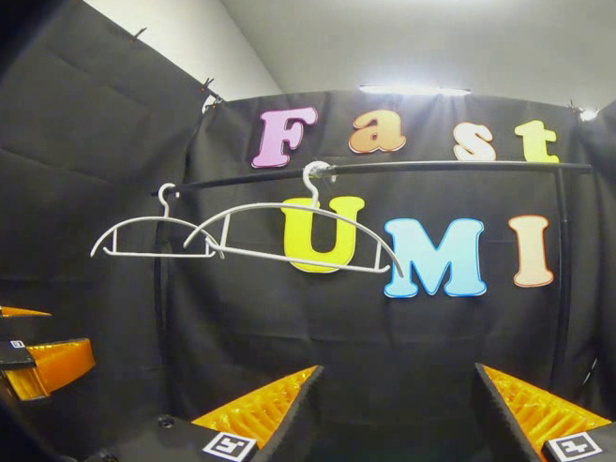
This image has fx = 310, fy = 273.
Check: the spot at column 191, row 359 nearer than 300cm to camera?
yes

For the spot at column 404, row 114 and the spot at column 606, row 161, which is farther from the camera?
the spot at column 404, row 114

Can you tell how far the spot at column 278, row 316 is from the camera in cm?
roughly 100.2cm

How far from the camera would you say the spot at column 465, row 333 is in cm?
roughly 84.0cm

